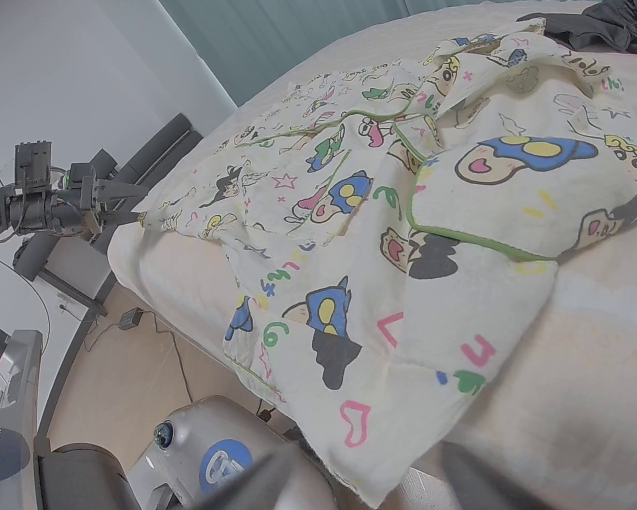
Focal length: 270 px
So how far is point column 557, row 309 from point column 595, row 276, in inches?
~1.1 in
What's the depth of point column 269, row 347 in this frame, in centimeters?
~13.5 cm
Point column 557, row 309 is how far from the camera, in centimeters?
~8.0 cm
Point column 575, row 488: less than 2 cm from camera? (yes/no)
no
